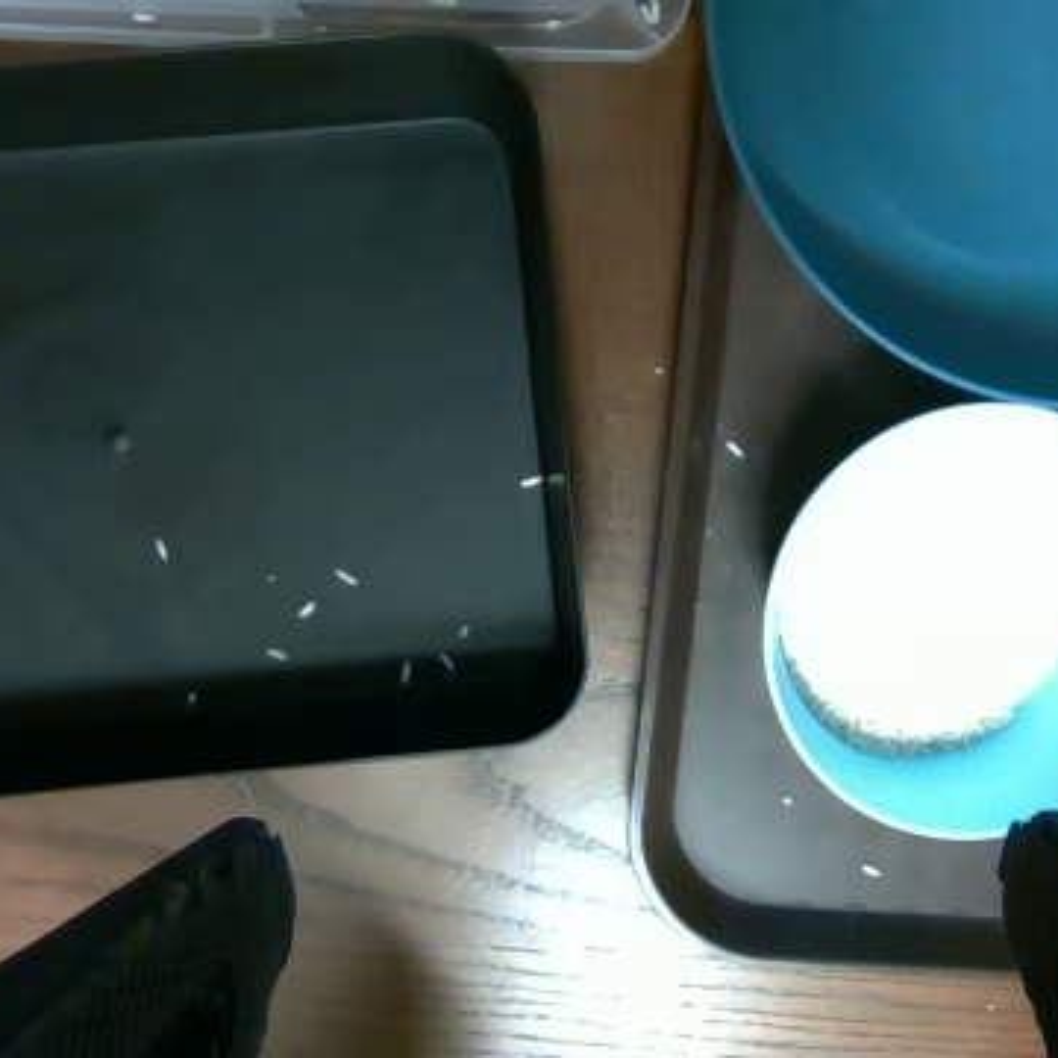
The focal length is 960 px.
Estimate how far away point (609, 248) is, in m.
0.28
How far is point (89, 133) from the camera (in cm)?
26.9
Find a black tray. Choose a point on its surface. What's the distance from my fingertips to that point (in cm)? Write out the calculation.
Where the fingertips would meet: pixel (629, 869), depth ≈ 9.5 cm
Black tray: pixel (124, 298), depth ≈ 27.9 cm
Forward = object depth - fingertip depth = 27.9 - 9.5 = 18.4 cm
Right of the fingertips ≈ -15.0 cm
Down from the fingertips ≈ -10.2 cm
Distance = √(forward² + right² + down²) = √(18.4² + (-15.0)² + (-10.2)²) = 25.8 cm
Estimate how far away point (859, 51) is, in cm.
27.3
